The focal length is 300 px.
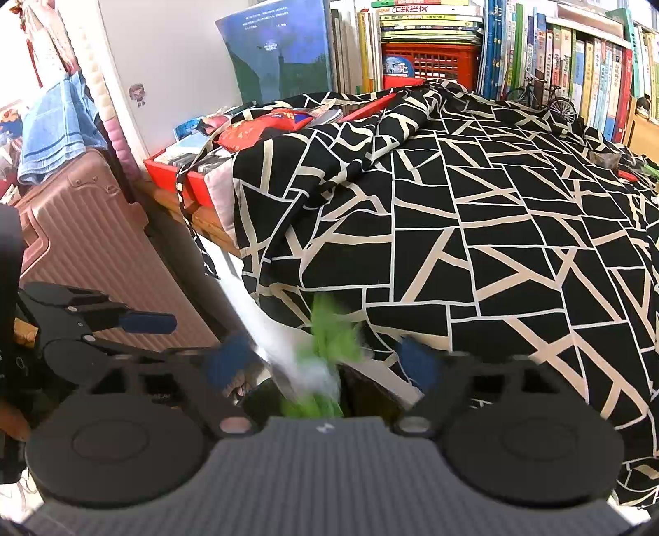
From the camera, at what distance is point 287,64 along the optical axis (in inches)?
17.16

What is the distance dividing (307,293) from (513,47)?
2.121ft

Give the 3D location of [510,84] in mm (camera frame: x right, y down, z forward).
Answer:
(396, -383, 489)

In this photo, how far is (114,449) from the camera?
4.0 cm

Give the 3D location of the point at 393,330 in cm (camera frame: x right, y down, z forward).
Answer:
(5.2, 5.2, 22.8)

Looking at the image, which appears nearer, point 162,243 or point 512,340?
point 512,340

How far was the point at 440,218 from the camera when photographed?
288mm

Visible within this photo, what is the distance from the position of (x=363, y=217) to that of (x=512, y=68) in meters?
0.541

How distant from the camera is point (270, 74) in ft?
1.522

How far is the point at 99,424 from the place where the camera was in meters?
0.045

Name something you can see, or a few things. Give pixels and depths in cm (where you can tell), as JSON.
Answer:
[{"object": "wrapper", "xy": [325, 355]}, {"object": "black-and-cream patterned cloth", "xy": [474, 215], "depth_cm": 28.6}]

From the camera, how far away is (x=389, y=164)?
0.377 m

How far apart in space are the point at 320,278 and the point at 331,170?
13.7 cm

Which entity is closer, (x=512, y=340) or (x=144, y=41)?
(x=512, y=340)

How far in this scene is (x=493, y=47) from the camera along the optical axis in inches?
17.78

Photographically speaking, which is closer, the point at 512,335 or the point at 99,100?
the point at 512,335

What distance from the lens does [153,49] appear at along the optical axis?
36.3cm

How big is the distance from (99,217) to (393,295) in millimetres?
441
